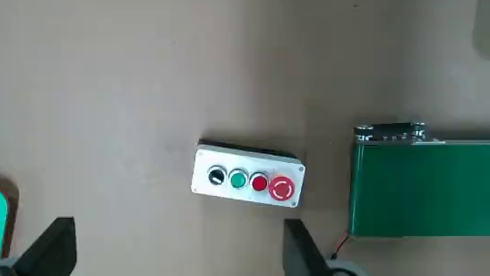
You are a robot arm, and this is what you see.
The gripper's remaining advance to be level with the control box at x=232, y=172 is 37.5 centimeters.
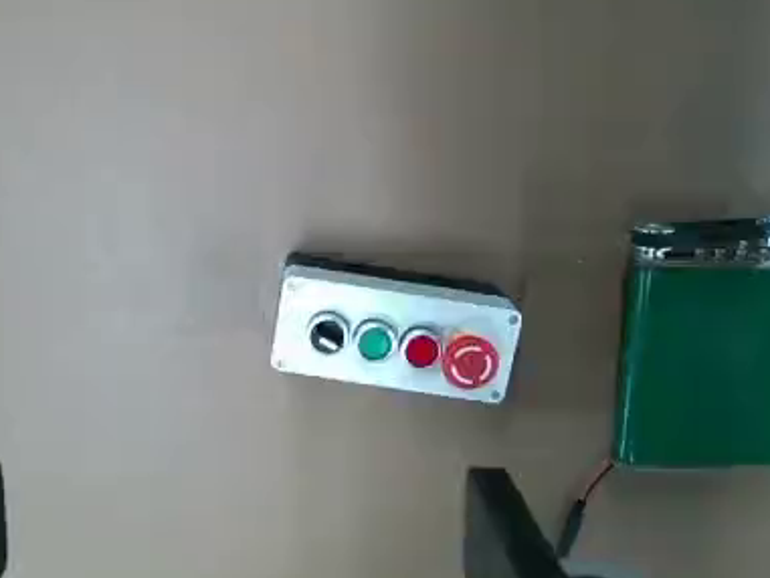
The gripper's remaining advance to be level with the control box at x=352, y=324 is 39.1 centimeters.
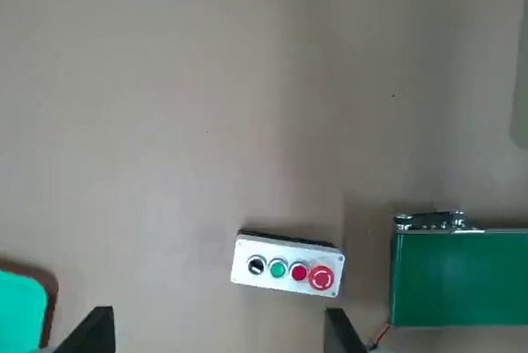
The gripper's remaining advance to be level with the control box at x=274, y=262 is 38.0 centimeters.
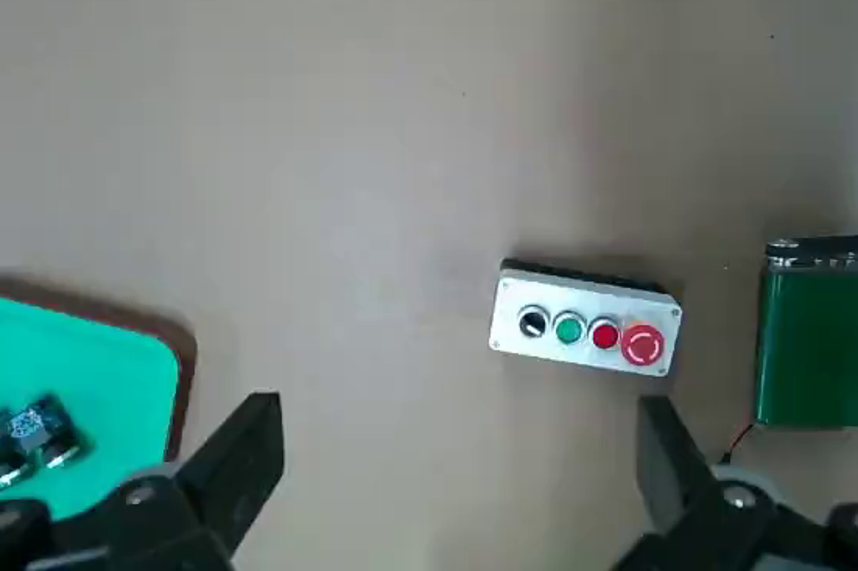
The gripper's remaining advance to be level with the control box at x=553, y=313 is 39.0 centimeters.
